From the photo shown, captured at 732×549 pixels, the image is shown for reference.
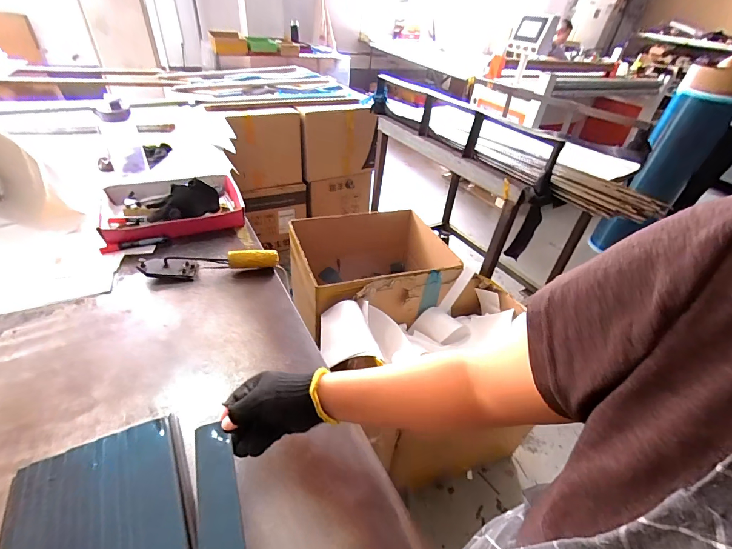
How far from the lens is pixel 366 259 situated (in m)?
1.52

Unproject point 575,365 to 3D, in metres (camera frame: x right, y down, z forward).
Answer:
(0.123, 0.054, 0.205)

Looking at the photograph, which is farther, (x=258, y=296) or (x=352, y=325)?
(x=352, y=325)

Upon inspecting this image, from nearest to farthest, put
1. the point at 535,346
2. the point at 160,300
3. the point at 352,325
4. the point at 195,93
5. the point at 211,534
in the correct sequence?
the point at 535,346, the point at 211,534, the point at 160,300, the point at 352,325, the point at 195,93

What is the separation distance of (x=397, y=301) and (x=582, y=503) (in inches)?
38.00

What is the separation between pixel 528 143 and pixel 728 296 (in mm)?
1329

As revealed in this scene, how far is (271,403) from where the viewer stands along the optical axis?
39.7 cm

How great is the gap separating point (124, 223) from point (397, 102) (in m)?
1.35

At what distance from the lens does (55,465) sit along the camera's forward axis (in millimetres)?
419

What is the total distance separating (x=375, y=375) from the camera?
1.313 feet

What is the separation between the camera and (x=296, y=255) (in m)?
1.31

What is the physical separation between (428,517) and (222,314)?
0.94m

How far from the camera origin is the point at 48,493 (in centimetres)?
39.7

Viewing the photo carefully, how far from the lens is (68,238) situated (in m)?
0.80

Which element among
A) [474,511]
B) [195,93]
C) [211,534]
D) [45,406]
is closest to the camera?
[211,534]

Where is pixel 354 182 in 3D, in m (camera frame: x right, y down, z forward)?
(-0.067, -0.550, 2.094)

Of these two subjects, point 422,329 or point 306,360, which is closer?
point 306,360

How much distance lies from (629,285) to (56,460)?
607mm

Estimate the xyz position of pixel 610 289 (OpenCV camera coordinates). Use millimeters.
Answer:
(135, 9, 194)

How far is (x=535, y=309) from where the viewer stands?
23.6 centimetres

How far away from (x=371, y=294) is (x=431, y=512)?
71.1 centimetres

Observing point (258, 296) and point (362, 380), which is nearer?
point (362, 380)

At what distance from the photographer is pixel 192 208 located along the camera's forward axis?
0.87 metres
